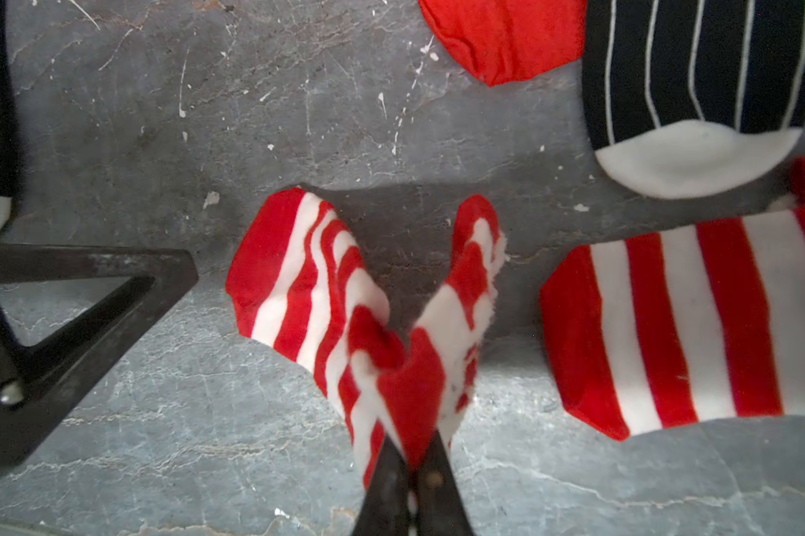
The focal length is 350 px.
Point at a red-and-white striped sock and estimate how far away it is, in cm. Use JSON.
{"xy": [767, 313], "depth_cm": 13.6}
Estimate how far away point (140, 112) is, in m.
0.204
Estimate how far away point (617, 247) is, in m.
0.152
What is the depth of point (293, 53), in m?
0.186
